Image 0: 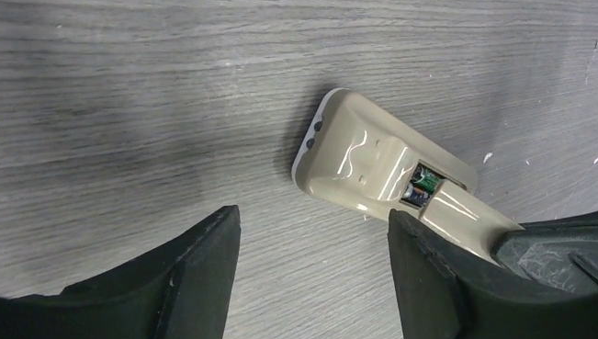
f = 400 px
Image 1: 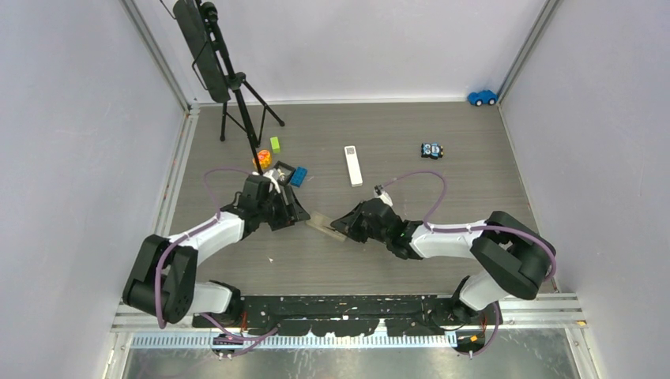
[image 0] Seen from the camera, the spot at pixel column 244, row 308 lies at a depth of 19 centimeters.
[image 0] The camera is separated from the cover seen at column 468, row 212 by 19 centimeters.
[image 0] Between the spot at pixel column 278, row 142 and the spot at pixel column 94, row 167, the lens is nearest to the spot at pixel column 94, row 167.
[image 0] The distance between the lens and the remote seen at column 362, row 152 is 17 centimeters.
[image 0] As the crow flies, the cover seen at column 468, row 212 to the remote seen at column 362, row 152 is 6 centimeters.
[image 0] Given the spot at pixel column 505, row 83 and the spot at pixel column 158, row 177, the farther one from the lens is the spot at pixel column 505, row 83.
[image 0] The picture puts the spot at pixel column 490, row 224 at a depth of 19 centimeters.
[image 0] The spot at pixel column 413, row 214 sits 20 centimeters from the camera.
